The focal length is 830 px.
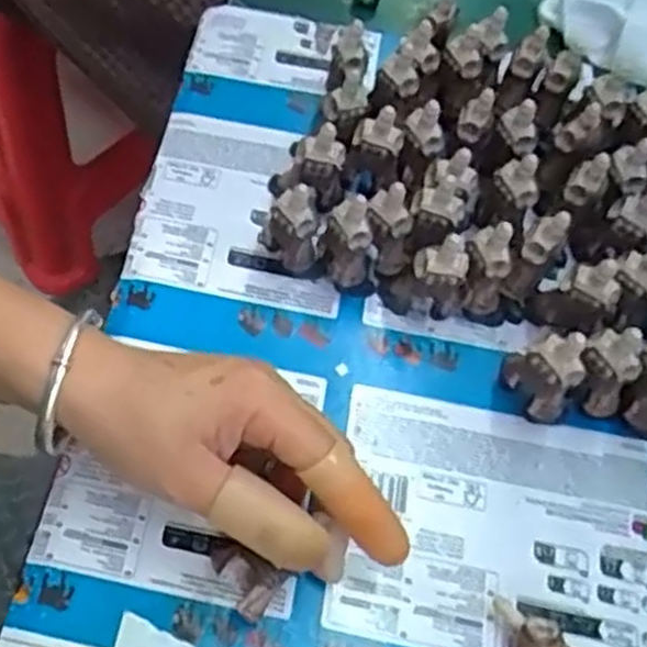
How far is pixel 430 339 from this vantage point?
0.407 m

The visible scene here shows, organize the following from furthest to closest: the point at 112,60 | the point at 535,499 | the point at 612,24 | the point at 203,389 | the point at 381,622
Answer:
the point at 112,60
the point at 612,24
the point at 535,499
the point at 381,622
the point at 203,389

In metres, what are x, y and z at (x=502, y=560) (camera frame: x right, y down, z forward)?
(0.073, 0.099, 0.360)

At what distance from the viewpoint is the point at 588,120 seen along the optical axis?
1.365 ft

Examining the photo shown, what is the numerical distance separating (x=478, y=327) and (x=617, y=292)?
6.2cm

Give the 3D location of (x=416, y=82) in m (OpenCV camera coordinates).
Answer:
(0.045, -0.120, 0.424)

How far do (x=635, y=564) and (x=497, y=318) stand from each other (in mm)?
122

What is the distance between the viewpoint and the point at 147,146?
999 mm

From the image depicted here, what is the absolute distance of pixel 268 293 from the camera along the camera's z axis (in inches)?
16.01

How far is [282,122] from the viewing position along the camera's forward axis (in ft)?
1.515

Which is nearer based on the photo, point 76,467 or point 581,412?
point 76,467

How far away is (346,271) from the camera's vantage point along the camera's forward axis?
1.297 feet

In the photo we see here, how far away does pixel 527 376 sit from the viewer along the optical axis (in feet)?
1.223

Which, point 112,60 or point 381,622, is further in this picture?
point 112,60

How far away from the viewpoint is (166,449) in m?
0.296

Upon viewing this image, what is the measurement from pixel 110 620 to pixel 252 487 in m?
0.084

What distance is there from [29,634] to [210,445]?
0.109 metres

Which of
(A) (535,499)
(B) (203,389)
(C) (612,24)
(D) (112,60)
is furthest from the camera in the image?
(D) (112,60)

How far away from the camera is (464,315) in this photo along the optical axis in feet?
1.348

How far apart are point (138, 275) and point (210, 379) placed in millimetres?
117

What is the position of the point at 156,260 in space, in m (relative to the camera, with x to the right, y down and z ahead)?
(-0.084, -0.031, 0.406)

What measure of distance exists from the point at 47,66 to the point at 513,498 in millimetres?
788

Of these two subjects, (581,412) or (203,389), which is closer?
(203,389)
